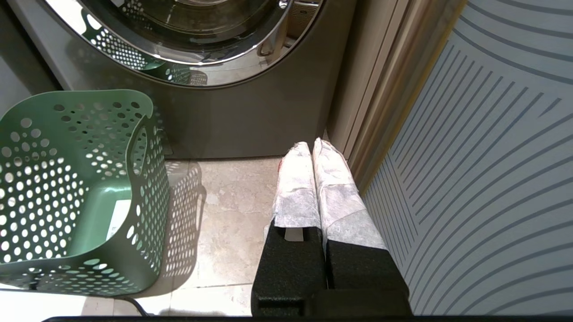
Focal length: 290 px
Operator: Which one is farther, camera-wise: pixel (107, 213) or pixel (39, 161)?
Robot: pixel (107, 213)
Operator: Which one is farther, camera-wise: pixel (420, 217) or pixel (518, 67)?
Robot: pixel (420, 217)
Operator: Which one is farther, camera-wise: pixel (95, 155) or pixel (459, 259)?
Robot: pixel (95, 155)
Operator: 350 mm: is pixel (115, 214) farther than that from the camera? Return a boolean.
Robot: true
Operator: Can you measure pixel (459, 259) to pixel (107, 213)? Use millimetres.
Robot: 826
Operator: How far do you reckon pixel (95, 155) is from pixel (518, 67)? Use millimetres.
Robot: 860
